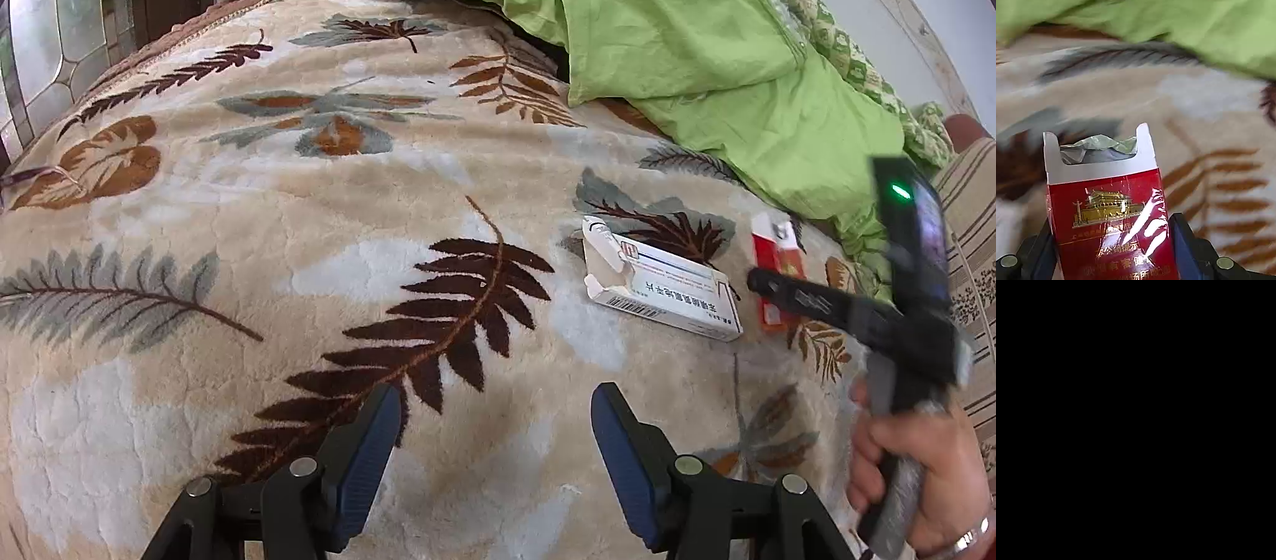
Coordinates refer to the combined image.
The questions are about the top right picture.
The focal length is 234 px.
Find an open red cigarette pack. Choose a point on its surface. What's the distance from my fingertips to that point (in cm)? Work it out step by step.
Where the fingertips would meet: at (1117, 218), depth ≈ 12.9 cm
Open red cigarette pack: at (1111, 235), depth ≈ 9.7 cm
Ahead = object depth - fingertip depth = 9.7 - 12.9 = -3.2 cm
Right of the fingertips ≈ -0.3 cm
Down from the fingertips ≈ -0.1 cm
Straight-line distance = sqrt(ahead^2 + right^2 + down^2) = sqrt((-3.2)^2 + (-0.3)^2 + (-0.1)^2) = 3.2 cm
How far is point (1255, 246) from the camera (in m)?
0.134
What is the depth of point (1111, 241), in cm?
9.7
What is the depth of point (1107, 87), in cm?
20.7
